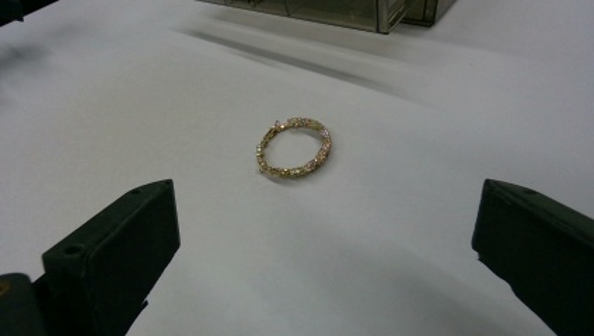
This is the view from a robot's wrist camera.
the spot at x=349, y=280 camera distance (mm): 128
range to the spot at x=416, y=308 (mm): 116
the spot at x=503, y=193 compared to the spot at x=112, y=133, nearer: spot at x=503, y=193
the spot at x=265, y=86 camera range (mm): 230
